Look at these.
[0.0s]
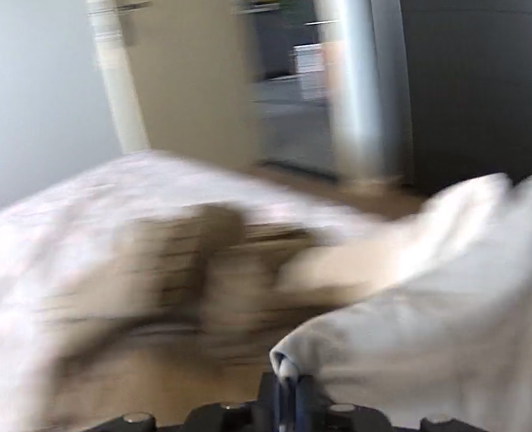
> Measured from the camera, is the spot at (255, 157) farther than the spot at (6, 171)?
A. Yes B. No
A
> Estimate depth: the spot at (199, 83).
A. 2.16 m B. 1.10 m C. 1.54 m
A
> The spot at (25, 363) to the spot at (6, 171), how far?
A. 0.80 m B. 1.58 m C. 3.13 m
B
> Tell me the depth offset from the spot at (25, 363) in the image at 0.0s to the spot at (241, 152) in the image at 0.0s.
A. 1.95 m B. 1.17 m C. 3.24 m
A
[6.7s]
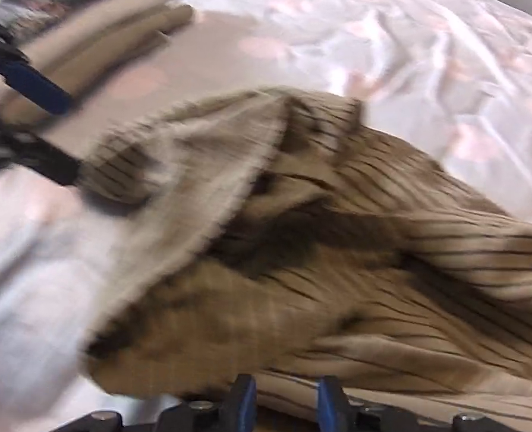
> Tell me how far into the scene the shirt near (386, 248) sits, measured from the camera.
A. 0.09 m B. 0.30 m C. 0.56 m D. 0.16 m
B
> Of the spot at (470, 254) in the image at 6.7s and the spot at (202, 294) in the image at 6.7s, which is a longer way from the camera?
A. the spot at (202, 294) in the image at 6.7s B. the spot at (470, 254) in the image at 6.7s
B
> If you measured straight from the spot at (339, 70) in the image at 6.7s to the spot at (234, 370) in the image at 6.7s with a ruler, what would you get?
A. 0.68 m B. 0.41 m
B
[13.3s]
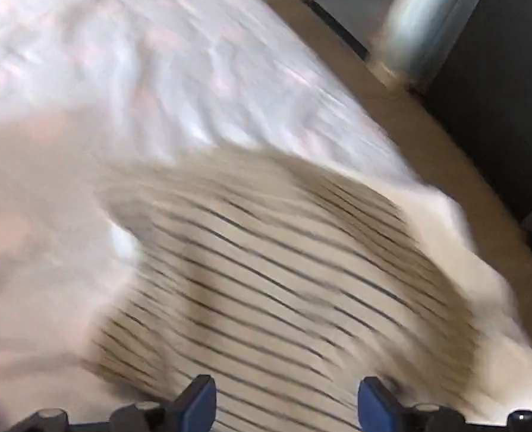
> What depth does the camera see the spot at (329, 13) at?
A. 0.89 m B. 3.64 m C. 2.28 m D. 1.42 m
C
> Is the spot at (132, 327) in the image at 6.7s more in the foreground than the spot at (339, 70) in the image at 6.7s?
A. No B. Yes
B
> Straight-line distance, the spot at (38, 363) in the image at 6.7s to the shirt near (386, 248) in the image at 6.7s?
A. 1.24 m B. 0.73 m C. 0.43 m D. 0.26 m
D
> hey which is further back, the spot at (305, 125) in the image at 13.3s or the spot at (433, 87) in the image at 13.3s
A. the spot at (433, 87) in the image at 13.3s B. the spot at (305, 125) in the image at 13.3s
A
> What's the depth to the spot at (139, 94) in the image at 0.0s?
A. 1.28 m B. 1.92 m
B
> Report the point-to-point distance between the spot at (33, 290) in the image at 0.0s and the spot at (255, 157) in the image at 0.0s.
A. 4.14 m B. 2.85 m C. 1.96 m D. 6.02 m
C
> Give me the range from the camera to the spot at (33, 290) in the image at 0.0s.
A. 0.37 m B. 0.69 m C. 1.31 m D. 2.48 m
B
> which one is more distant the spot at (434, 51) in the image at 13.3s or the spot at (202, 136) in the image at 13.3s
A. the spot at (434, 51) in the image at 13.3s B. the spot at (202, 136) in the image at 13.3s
A
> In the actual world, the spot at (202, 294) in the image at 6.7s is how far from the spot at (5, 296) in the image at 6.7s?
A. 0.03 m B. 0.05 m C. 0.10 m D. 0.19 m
D
